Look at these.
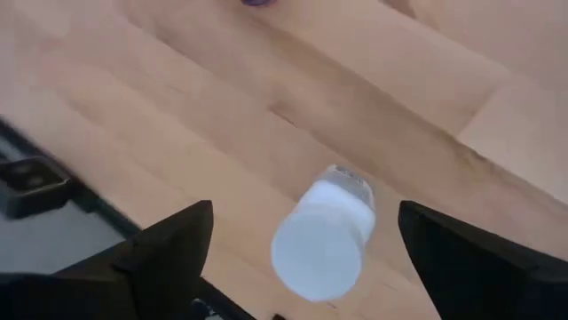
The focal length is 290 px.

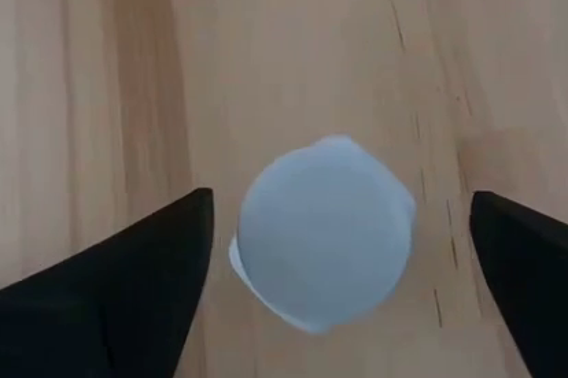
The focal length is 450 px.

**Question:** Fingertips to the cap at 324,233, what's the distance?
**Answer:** 0.4 inches

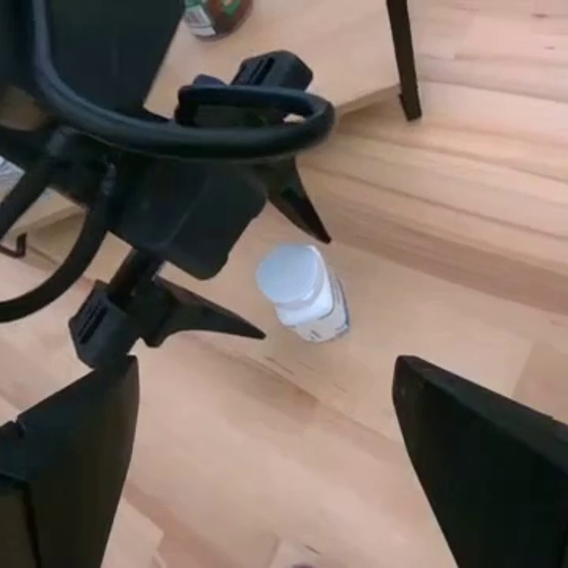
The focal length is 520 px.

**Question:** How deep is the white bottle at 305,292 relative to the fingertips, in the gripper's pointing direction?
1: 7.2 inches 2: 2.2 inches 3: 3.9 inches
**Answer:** 1

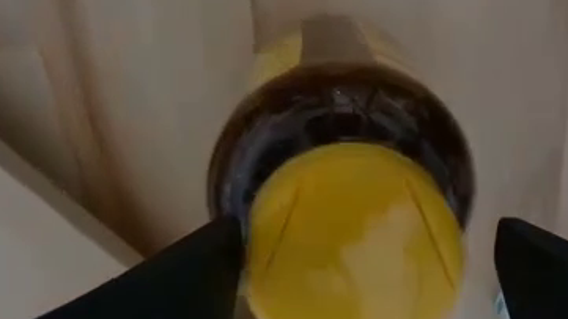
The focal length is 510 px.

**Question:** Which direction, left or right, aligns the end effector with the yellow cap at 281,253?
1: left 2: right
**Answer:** 1

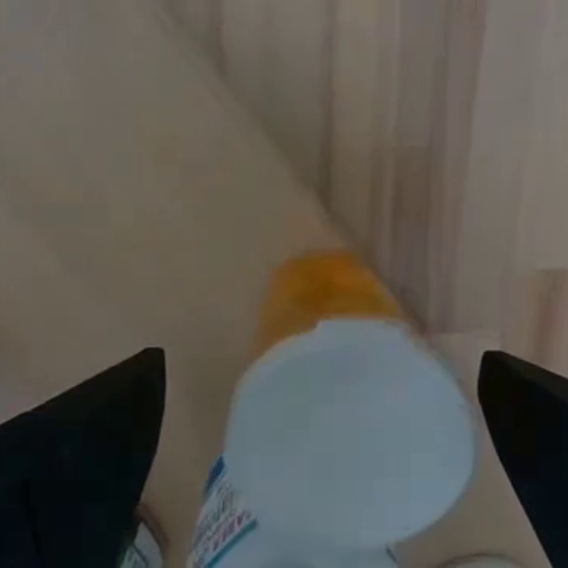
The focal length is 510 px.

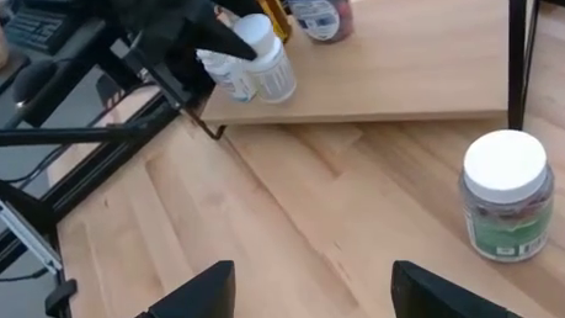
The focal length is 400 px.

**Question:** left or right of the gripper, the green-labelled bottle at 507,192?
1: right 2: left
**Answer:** 1

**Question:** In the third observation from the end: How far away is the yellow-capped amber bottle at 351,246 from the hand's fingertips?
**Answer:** 0.5 inches

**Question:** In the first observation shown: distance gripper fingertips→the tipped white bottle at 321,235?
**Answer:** 0.6 inches

